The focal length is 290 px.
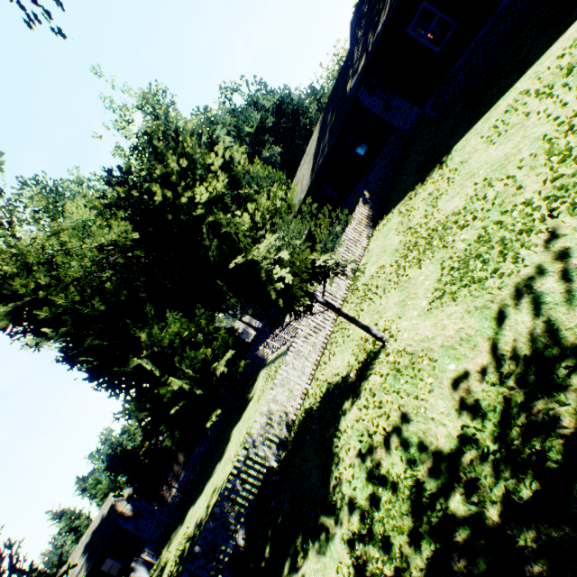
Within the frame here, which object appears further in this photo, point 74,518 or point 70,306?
point 74,518

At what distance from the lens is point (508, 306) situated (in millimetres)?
4355

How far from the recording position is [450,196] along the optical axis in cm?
823

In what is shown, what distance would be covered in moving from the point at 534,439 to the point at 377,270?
7.96 metres

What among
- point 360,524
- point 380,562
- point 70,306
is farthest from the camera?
point 70,306

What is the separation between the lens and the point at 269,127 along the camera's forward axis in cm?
3750

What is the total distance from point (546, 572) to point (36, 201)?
84.2ft

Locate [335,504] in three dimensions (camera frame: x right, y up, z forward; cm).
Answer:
(97, -444, 593)

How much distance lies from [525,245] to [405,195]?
29.9 feet

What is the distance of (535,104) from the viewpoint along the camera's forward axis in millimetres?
6605

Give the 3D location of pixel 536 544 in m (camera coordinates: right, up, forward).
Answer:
(2.34, -2.42, 2.72)

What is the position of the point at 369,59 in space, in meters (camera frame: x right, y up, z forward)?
(3.71, 10.52, 13.27)

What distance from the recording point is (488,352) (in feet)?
14.8

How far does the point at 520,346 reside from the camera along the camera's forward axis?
4.02m

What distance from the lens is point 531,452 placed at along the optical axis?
10.3 ft

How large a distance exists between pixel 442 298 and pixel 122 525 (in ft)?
119

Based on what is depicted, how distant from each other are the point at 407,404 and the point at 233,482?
252 inches

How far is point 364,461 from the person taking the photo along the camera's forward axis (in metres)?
5.70

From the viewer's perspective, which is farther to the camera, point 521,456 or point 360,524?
point 360,524

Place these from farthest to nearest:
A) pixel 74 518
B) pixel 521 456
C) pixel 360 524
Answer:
pixel 74 518 → pixel 360 524 → pixel 521 456

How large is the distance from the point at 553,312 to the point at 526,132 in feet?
15.9

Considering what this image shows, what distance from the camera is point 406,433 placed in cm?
510

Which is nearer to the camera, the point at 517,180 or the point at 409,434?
the point at 409,434
